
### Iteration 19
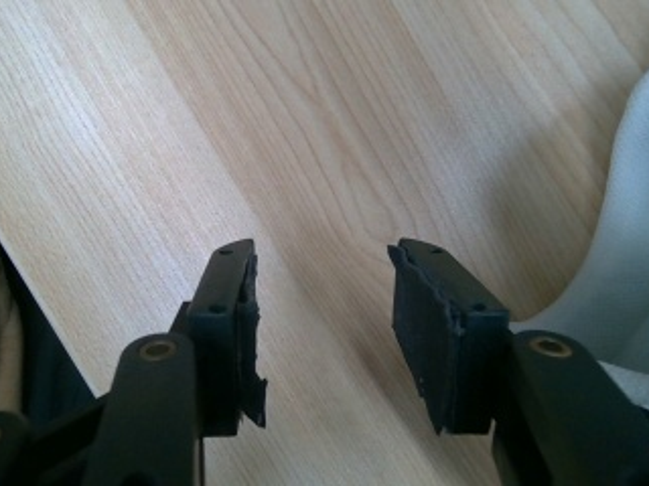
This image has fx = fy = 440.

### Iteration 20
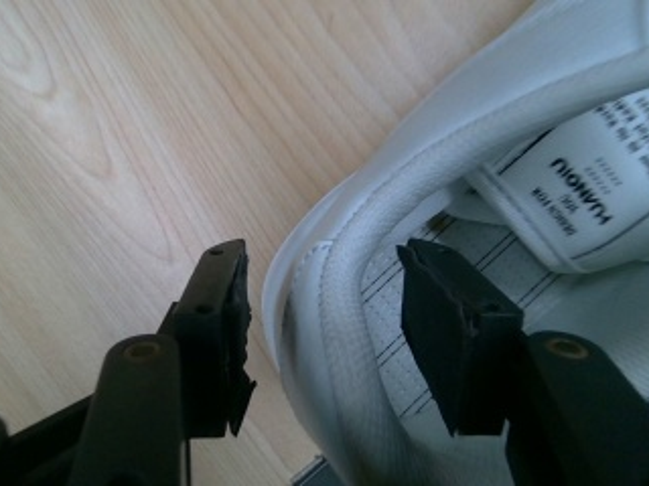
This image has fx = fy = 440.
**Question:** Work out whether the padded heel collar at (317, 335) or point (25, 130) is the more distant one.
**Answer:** point (25, 130)

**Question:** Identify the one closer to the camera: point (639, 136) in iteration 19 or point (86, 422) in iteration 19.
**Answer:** point (86, 422) in iteration 19

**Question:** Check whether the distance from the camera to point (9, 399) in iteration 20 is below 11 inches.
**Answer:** yes

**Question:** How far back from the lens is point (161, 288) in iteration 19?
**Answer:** about 5.8 inches

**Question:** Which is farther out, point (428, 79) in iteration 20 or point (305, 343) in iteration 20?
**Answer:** point (428, 79) in iteration 20

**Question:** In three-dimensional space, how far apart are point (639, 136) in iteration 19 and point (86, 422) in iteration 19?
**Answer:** about 5.9 inches

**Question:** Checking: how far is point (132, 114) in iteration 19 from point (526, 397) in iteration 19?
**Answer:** about 5.6 inches

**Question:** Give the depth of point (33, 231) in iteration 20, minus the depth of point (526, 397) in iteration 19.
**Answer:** 3.9 inches

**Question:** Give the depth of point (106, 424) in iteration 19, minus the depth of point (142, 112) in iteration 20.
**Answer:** -4.3 inches

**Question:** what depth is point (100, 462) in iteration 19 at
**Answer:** about 1.8 inches

